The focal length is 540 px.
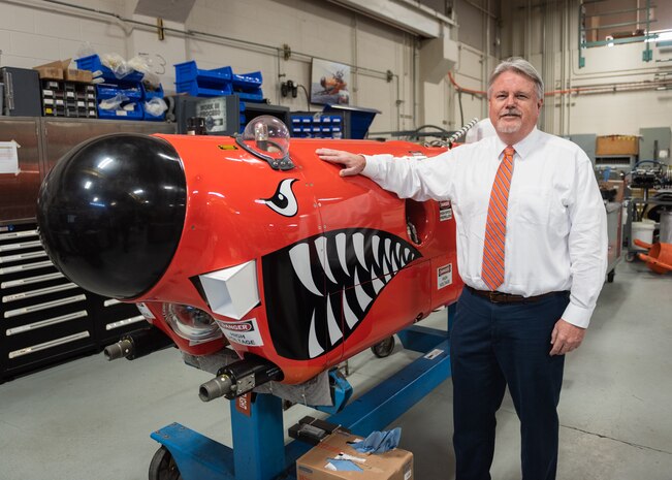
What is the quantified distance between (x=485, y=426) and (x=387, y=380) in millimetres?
644

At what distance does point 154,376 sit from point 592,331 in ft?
10.5

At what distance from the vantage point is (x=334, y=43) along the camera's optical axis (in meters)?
7.71

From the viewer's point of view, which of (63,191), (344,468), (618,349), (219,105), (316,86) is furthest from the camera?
(316,86)

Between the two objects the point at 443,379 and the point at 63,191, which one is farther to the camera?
the point at 443,379

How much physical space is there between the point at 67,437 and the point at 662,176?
22.9 feet

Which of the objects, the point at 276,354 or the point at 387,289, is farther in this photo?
the point at 387,289

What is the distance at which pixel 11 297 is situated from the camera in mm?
3400

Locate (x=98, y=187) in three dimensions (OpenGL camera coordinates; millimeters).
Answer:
(-574, 127, -1312)

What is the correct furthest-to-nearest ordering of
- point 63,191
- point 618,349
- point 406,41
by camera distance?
point 406,41 > point 618,349 > point 63,191

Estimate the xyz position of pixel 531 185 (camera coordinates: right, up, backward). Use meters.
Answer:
(0.61, 0.17, -1.70)

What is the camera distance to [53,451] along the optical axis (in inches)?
101

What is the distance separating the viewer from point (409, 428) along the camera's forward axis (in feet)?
8.93

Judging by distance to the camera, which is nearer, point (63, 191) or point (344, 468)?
point (63, 191)

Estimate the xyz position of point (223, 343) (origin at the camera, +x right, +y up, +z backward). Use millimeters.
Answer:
(-384, -352, -1851)

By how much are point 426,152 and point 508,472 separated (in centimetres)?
147

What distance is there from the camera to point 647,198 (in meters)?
6.62

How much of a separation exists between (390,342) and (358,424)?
62.3 inches

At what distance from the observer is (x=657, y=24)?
10.7m

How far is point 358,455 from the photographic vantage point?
1707 mm

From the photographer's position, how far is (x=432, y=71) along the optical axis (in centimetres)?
959

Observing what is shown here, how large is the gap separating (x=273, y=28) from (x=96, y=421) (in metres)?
5.24

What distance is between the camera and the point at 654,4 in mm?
10547
